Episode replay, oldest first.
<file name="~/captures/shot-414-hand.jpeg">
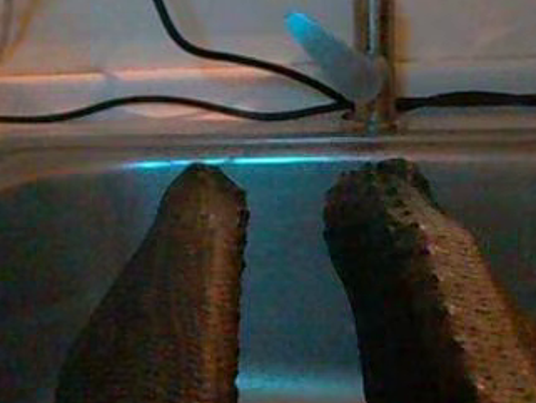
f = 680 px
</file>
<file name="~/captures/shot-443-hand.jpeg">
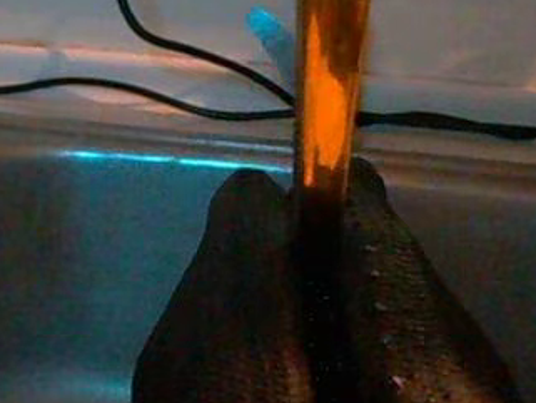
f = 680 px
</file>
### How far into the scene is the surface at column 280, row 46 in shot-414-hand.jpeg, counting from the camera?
about 471 millimeters

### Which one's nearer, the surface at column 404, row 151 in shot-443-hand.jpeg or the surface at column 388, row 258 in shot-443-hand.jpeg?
the surface at column 388, row 258 in shot-443-hand.jpeg

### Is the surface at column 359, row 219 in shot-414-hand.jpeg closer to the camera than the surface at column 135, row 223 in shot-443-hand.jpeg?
yes

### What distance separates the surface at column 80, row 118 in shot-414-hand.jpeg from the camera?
about 507 millimeters

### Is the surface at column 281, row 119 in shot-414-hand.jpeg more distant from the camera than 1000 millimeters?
no

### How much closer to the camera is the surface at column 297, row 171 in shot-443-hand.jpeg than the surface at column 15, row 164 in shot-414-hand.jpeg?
349 millimeters

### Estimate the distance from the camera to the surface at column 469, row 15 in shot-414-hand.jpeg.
about 456 millimeters

